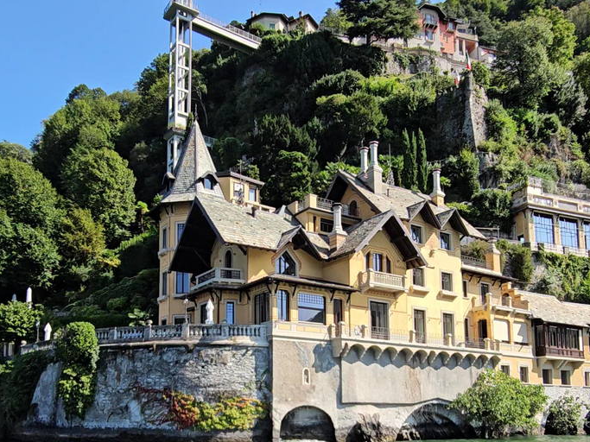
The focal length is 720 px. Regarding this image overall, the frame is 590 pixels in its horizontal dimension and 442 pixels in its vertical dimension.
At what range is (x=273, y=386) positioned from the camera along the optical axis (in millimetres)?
34648

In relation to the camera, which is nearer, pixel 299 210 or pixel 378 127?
pixel 299 210

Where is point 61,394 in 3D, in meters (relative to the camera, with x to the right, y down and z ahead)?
(-11.95, 8.92, 36.89)

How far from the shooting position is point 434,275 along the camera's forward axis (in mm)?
44016

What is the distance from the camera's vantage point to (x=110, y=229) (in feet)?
234

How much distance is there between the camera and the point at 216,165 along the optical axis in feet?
243

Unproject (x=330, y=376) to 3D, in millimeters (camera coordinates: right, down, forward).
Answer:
(1788, 7874, 36486)

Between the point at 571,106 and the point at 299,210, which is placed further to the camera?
the point at 571,106

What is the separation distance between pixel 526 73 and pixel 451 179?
66.4 ft

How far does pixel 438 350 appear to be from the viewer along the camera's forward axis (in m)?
41.0

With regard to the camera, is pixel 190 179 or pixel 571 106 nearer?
pixel 190 179

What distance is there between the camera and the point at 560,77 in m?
80.0

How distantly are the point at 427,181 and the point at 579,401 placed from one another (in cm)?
2373

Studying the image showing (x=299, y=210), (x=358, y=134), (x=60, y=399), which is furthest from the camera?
(x=358, y=134)

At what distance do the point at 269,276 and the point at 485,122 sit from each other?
4393 centimetres

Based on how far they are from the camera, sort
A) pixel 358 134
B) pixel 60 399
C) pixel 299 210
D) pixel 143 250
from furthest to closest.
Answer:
1. pixel 358 134
2. pixel 143 250
3. pixel 299 210
4. pixel 60 399

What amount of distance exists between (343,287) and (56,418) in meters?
16.7

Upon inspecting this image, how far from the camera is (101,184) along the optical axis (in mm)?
73139

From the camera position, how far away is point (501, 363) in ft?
149

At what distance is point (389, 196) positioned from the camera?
47.4 meters

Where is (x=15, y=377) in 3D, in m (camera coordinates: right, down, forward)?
(-16.07, 9.03, 41.45)

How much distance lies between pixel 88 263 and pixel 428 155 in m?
34.6

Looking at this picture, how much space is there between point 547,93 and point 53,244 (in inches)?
2102
